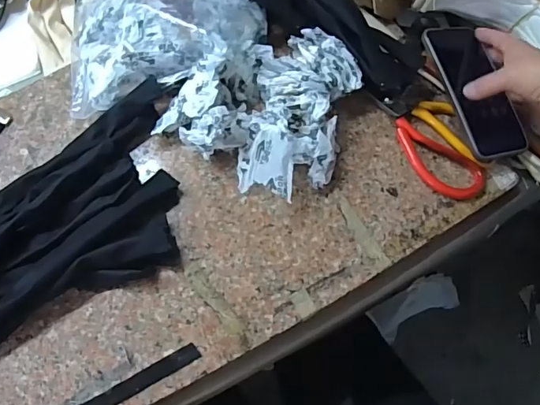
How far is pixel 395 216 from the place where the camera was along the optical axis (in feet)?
1.43

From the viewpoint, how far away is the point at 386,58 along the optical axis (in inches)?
17.62

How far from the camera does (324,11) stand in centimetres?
45.1

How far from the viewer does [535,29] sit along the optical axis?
1.528 ft

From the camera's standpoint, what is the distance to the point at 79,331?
14.28 inches

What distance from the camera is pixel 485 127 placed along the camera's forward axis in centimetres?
45.8

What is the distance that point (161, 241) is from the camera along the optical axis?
1.250 feet

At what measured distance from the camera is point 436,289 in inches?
43.84

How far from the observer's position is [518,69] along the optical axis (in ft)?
1.32
